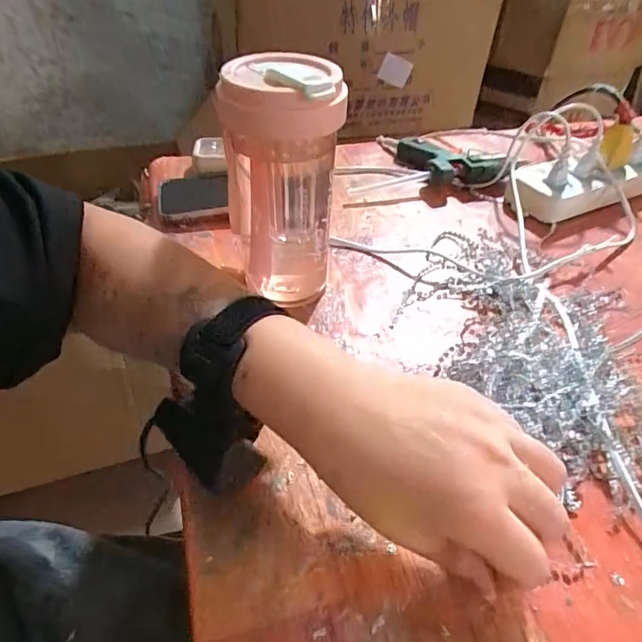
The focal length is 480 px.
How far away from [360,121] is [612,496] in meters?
1.728

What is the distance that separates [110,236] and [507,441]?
261mm

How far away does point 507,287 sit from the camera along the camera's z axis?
42.0 centimetres

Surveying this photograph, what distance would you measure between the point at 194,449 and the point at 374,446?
0.120 metres

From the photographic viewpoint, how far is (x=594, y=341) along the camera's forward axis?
37.0cm

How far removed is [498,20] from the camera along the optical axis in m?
1.582

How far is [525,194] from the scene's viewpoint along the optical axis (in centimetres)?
52.6

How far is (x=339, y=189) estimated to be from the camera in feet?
1.857

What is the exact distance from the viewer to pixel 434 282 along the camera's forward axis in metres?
0.443

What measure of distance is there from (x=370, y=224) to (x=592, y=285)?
0.731 ft

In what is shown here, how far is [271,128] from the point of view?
1.004 ft

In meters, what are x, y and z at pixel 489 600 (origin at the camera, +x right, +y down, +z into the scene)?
(0.084, 0.140, 0.243)

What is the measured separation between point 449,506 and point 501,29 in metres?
1.868

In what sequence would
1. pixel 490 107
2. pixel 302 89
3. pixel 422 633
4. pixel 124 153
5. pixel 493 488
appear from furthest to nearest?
pixel 490 107 → pixel 124 153 → pixel 302 89 → pixel 422 633 → pixel 493 488

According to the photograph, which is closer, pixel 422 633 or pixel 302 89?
pixel 422 633

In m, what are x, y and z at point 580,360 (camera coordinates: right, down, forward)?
(0.184, 0.028, 0.343)

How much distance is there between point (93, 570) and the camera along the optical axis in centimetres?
36.1

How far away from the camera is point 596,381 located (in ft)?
1.093

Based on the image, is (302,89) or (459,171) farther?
(459,171)

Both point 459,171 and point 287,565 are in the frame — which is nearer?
point 287,565

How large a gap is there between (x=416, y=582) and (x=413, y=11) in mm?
1655

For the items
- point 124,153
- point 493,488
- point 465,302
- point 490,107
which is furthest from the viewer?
point 490,107

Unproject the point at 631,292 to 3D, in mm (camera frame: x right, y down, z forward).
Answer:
(279, -26, 435)
